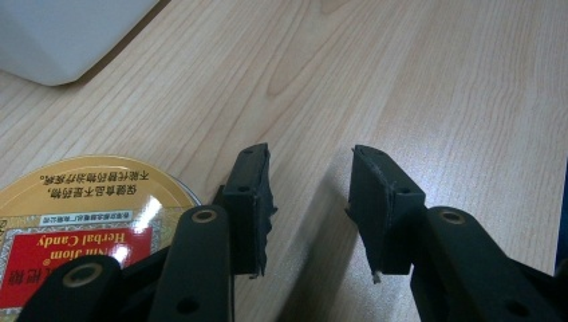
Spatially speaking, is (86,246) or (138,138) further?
(138,138)

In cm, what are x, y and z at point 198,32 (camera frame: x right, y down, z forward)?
(-4.1, -6.2, 14.0)

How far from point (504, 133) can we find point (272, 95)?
0.103m

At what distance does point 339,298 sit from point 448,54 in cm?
12.6

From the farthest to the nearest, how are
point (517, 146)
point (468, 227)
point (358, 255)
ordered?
point (517, 146)
point (358, 255)
point (468, 227)

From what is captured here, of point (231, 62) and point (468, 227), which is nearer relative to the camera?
point (468, 227)

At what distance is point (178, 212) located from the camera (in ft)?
0.270

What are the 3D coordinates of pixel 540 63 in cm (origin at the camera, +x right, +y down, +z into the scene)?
(12.9, -4.9, 14.5)

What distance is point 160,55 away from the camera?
0.438ft

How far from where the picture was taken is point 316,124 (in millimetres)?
123

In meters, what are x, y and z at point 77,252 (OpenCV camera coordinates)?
(-0.055, 0.024, 0.077)

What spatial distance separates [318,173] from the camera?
115 mm

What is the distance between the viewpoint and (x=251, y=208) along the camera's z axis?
7.0 centimetres

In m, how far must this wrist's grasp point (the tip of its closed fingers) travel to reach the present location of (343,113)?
0.031

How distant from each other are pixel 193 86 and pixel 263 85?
0.031 meters

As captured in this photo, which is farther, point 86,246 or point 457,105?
point 457,105

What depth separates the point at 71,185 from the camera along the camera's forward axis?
0.273 feet

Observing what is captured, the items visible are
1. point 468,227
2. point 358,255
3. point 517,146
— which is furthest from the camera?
point 517,146

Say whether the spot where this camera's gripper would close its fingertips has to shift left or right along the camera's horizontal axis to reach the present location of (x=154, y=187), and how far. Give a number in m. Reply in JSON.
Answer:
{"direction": "left", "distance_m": 0.048}

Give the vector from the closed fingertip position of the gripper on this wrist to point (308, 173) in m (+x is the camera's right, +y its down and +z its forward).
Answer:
(0.000, 0.003, 0.003)

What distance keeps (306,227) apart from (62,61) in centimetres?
10.9

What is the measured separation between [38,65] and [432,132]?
0.156 m

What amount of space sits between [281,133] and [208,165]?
0.106 ft

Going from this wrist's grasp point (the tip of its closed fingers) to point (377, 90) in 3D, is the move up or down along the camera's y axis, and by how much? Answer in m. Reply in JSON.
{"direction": "up", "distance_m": 0.034}

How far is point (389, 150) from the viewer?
0.120m

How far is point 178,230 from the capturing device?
63 mm

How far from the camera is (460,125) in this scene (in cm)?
12.7
